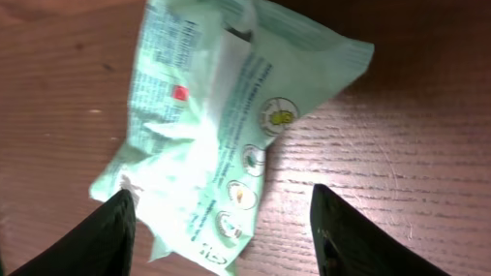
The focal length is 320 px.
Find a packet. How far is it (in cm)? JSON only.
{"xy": [242, 63], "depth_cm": 10.4}
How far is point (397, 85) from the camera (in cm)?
11.2
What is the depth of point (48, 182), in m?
0.197
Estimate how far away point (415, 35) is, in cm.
10.6
